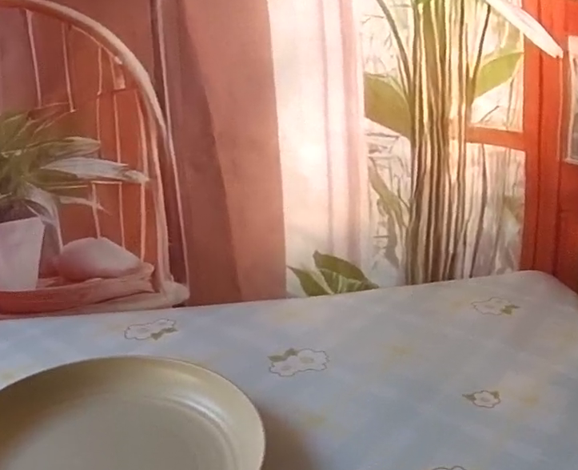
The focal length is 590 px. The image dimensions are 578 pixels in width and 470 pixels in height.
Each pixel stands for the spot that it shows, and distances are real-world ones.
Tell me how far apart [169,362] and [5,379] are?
145 mm

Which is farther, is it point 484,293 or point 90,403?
point 484,293

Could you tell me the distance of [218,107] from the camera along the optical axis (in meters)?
0.595

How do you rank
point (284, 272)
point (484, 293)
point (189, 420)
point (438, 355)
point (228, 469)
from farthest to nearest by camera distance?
point (284, 272)
point (484, 293)
point (438, 355)
point (189, 420)
point (228, 469)

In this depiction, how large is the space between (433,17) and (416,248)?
0.836 ft

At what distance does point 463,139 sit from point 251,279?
285 mm

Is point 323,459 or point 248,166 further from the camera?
point 248,166

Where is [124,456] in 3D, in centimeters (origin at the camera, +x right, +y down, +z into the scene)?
(-9.6, 13.1, 32.8)

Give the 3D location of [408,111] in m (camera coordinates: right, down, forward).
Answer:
(0.130, -0.131, 0.619)

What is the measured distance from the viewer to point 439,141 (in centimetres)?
63.0

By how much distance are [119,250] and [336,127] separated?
26.5 cm

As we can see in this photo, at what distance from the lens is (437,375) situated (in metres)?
0.416

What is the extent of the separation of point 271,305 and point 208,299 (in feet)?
0.513

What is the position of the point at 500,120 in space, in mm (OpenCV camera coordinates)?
(238, -131, 627)

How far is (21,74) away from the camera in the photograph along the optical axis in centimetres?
54.7

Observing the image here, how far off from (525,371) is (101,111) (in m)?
0.453

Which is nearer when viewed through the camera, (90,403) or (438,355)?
(90,403)

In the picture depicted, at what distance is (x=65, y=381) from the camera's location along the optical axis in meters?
0.378

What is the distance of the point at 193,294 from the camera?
2.162 feet

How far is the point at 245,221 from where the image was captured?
2.114ft

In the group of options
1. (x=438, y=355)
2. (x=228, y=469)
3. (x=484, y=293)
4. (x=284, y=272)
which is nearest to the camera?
(x=228, y=469)

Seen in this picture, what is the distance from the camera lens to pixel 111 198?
0.605 metres

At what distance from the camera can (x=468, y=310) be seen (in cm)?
51.4
